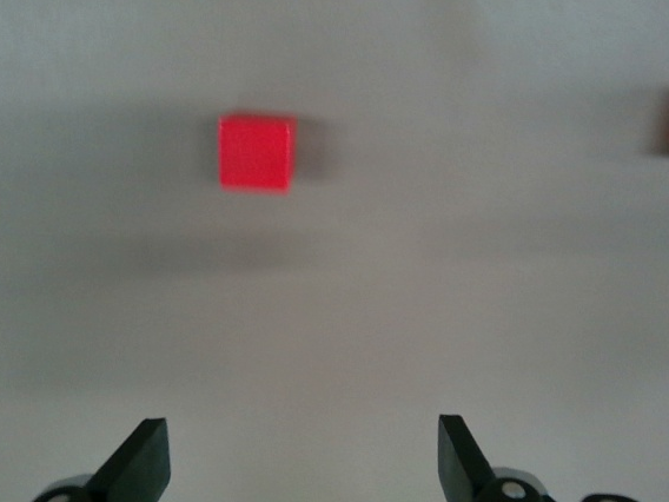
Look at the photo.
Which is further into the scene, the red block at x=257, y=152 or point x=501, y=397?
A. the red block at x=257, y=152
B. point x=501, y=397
B
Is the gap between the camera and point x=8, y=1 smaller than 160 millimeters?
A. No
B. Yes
A
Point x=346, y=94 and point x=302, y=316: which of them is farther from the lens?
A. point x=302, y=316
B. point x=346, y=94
A
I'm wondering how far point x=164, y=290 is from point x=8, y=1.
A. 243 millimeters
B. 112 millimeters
A
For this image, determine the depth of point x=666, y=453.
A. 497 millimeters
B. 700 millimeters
A
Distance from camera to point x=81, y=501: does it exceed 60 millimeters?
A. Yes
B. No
A
